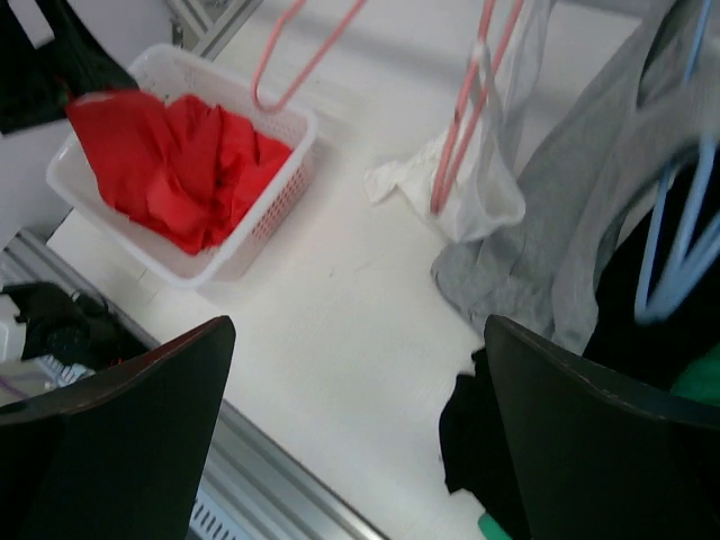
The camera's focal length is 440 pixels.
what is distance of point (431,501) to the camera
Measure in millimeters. 450 millimeters.
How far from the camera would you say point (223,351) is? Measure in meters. 0.139 meters.
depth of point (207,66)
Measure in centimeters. 59.7 centimeters.
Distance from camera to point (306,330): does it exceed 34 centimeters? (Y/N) Y.
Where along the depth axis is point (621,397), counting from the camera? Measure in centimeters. 8.0 centimeters.
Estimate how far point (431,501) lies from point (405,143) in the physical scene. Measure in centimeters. 43.9 centimeters.
